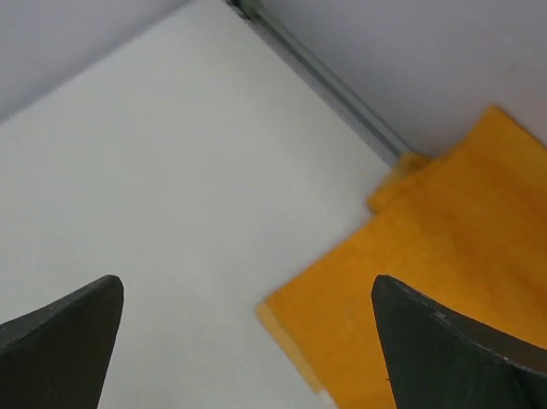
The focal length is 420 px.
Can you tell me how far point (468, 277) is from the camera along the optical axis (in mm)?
338

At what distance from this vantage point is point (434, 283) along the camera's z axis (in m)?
0.341

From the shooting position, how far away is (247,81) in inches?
17.30

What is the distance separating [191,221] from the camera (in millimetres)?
385

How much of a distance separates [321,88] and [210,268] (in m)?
0.214

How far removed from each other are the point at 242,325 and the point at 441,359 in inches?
10.42

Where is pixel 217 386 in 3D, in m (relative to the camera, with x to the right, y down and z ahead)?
(-0.045, 0.146, 0.328)

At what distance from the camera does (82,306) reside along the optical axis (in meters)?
0.110

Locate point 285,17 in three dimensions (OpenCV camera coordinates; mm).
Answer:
(12, -199, 458)

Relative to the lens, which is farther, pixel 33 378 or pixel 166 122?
pixel 166 122

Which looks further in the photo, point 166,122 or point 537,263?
point 166,122

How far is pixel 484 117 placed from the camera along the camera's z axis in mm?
309

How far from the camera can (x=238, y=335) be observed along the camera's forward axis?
13.48 inches

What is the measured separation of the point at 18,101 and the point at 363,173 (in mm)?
384

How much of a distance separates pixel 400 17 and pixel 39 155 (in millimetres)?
365

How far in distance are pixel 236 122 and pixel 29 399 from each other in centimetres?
36.0

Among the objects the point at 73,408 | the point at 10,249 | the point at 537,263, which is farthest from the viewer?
the point at 10,249

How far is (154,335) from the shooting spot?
13.70 inches

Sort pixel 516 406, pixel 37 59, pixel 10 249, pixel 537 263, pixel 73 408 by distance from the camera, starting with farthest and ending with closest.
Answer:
pixel 37 59
pixel 10 249
pixel 537 263
pixel 73 408
pixel 516 406

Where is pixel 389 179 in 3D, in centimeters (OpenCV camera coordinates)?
(10.4, -2.2, 38.3)

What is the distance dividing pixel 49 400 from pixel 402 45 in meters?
0.332

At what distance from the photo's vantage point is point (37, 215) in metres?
0.402
